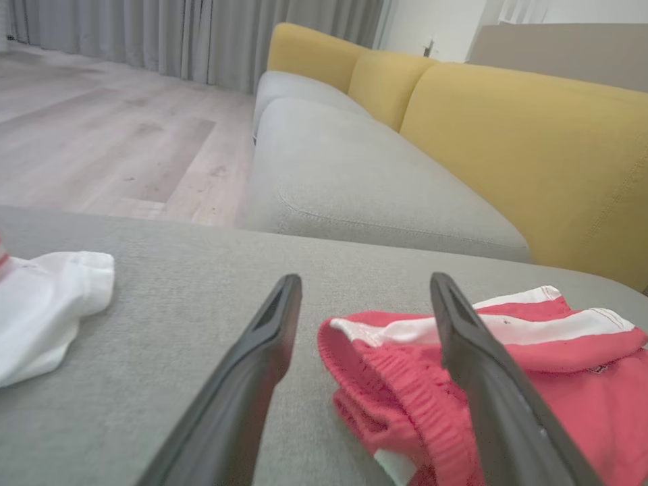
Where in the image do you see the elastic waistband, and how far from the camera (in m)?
(397, 398), 0.134 m

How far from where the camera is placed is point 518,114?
2.661ft

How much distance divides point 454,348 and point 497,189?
88.4cm

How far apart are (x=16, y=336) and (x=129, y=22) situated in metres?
3.706

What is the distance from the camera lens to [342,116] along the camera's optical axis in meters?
1.188

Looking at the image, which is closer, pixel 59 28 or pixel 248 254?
pixel 248 254

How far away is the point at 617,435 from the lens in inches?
6.68

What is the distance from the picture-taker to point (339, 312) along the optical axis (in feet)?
0.826

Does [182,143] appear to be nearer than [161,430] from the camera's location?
No

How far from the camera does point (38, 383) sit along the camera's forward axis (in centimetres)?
16.5

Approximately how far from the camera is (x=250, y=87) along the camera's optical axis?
10.991 ft

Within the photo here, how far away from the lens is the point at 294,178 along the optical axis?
23.99 inches

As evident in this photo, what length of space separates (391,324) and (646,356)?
259mm

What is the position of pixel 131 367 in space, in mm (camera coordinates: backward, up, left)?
(-182, -66, 101)

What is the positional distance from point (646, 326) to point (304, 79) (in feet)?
6.977

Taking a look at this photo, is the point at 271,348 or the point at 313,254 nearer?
the point at 271,348

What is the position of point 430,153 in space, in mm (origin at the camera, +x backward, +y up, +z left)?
(-1223, 339, -405)

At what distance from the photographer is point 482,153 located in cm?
92.3
